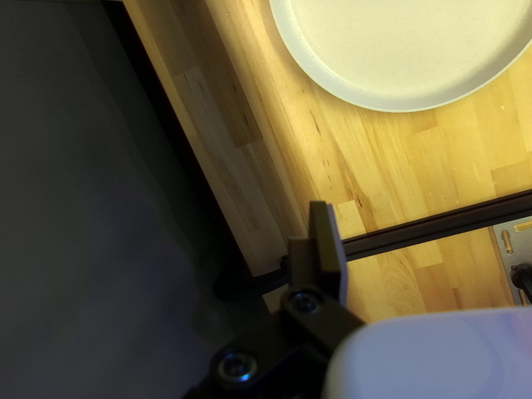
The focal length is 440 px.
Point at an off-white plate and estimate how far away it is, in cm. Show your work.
Location: (401, 46)
Edge pixels: (288, 48), (525, 48)
Apparent size = 525 - 288 = 237 px
Physical size ~ 21.4 cm
Depth = focal length * physical size / apparent size = 440 * 21.4 / 237 = 39.7 cm
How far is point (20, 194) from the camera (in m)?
0.41
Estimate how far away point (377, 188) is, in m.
0.48
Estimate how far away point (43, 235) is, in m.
0.41
